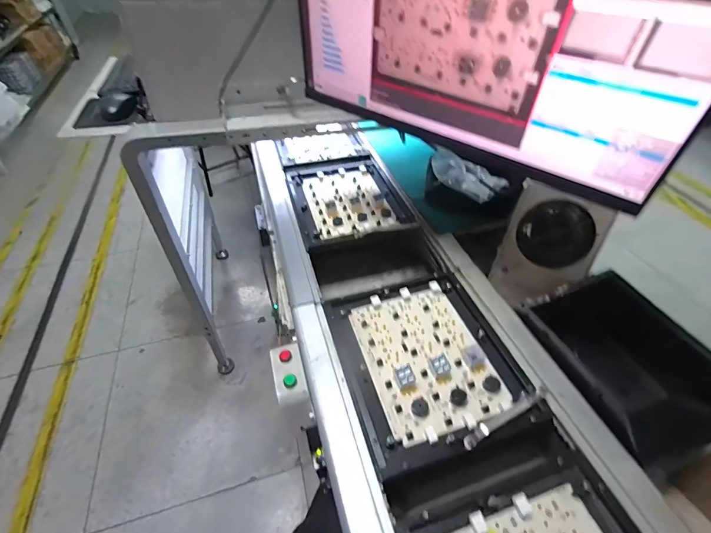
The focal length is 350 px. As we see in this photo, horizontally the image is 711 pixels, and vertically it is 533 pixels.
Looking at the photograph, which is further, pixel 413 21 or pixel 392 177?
pixel 392 177

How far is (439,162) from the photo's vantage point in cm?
67.6

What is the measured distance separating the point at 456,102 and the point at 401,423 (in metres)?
0.420

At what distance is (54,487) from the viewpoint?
1021 mm

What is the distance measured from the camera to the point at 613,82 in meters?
0.341

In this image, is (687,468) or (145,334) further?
(145,334)

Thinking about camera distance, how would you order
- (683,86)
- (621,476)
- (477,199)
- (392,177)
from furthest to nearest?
(392,177)
(477,199)
(621,476)
(683,86)

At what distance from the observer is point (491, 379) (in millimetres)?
472

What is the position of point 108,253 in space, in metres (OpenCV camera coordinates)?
(-1.227, -0.066, 1.730)

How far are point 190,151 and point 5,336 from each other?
1093 millimetres

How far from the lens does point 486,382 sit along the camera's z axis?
1.556ft

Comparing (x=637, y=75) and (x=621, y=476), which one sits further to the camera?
(x=621, y=476)

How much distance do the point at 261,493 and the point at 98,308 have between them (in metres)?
1.096

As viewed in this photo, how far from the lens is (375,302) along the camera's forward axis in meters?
0.562

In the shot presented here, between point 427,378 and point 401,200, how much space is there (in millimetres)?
422

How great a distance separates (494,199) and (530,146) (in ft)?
0.853

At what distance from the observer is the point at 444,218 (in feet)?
2.381

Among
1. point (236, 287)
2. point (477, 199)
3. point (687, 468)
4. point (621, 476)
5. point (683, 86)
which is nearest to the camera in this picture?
point (683, 86)

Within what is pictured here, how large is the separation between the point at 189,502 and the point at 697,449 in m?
1.150

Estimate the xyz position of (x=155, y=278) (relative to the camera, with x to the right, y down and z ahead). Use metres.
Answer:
(-0.914, 0.055, 1.588)

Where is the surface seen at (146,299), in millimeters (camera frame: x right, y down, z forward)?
(-915, 146, 1527)

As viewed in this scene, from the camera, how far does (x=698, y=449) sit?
0.440 meters

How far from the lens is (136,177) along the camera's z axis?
71.1 centimetres
